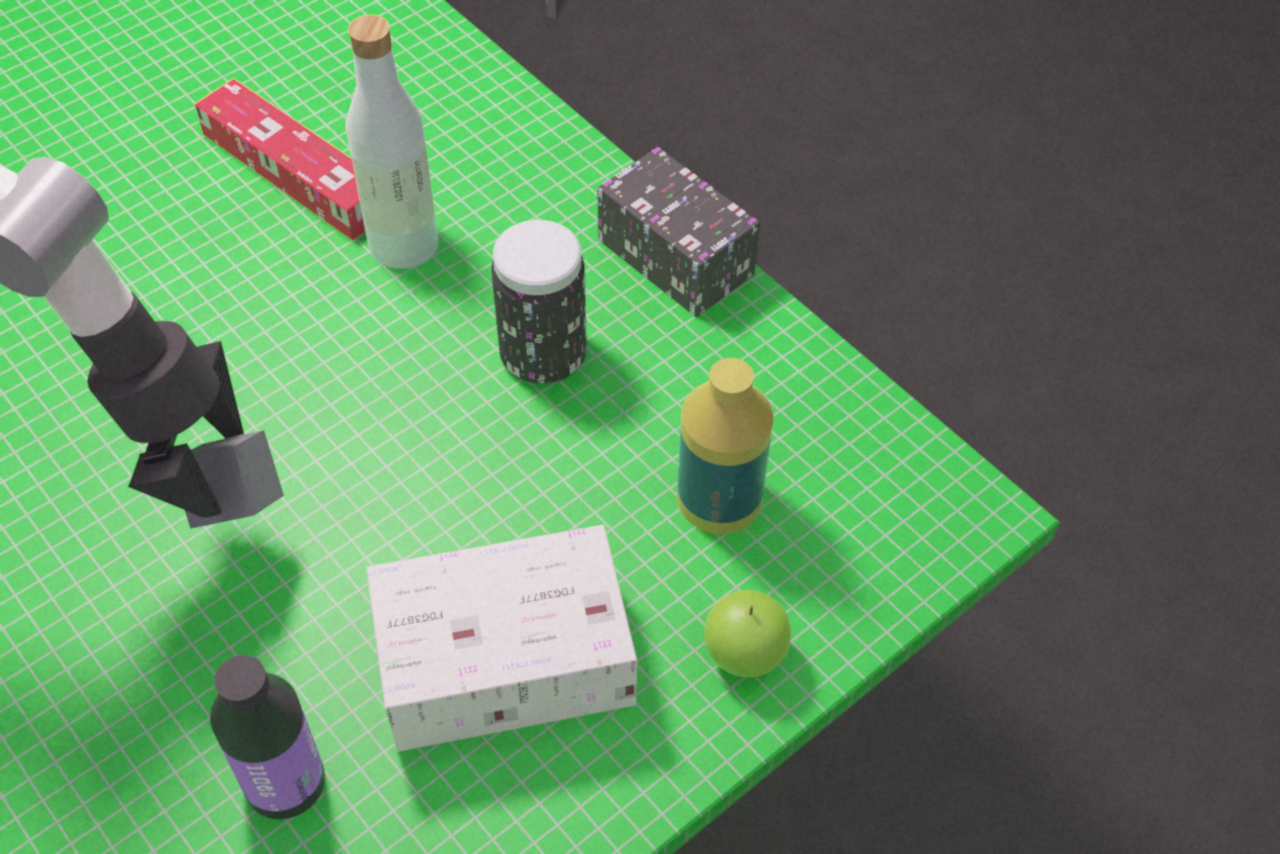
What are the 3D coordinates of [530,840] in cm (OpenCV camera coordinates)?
(-7.2, 27.2, 100.7)

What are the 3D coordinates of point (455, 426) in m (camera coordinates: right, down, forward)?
(-0.145, 0.000, 1.204)

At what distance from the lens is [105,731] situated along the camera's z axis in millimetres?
1049

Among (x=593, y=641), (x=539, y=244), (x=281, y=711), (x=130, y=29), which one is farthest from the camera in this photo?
(x=130, y=29)

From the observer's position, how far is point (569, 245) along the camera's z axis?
115.3 cm

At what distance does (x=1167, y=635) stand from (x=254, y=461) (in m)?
1.168

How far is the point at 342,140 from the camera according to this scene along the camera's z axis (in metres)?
1.392

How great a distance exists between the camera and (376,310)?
1.273 m

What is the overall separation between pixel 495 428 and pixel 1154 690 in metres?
0.941

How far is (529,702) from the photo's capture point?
1.026 m

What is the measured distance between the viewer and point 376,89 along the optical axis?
3.805ft

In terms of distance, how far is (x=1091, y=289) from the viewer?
211.2 centimetres

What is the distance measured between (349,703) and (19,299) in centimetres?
48.3

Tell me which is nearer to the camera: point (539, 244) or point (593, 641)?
point (593, 641)

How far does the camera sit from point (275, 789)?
38.37 inches

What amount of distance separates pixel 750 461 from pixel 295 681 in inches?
13.95

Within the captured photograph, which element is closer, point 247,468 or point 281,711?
point 281,711
